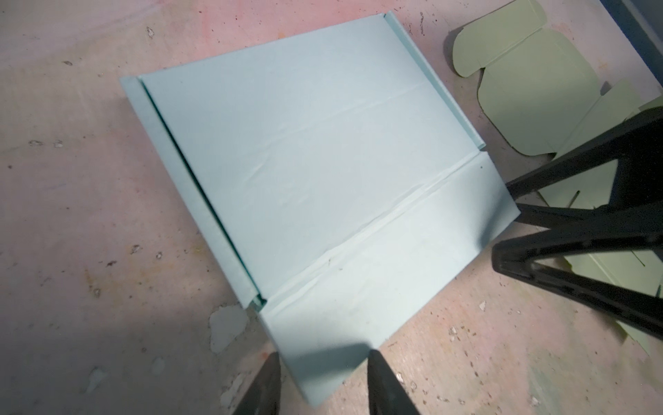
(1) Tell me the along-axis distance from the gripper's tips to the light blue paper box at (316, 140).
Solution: The approach-axis offset between the TCP and the light blue paper box at (316, 140) is 54 mm.
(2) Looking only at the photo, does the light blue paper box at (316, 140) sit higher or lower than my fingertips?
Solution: In the photo, the light blue paper box at (316, 140) appears higher than the fingertips.
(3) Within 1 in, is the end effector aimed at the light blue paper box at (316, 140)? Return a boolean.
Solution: False
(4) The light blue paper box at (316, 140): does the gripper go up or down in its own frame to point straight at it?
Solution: To aim directly at the light blue paper box at (316, 140), the end effector must shift, in its own frame, up.
